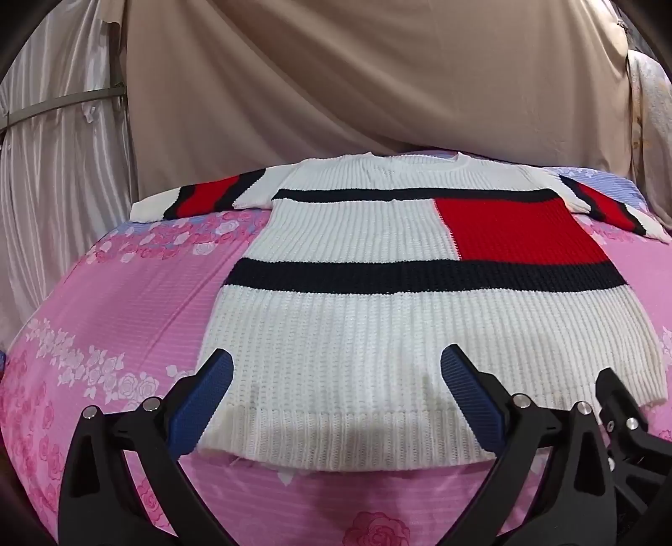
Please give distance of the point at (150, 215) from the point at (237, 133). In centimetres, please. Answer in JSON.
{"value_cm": 29.2}
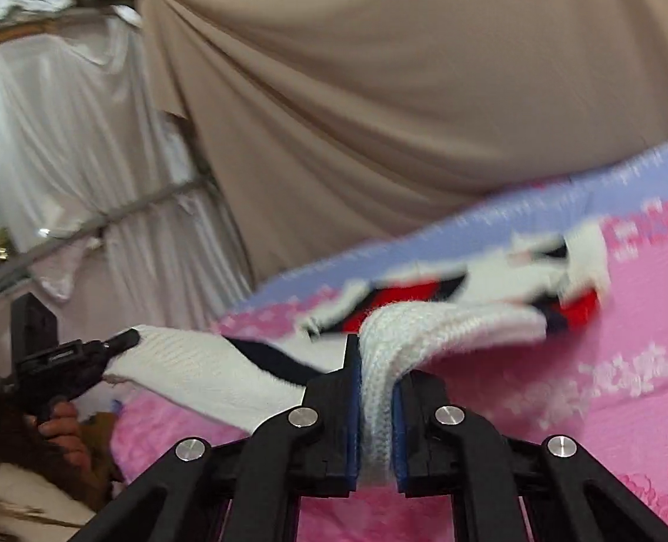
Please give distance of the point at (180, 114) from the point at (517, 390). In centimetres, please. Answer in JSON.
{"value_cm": 113.9}
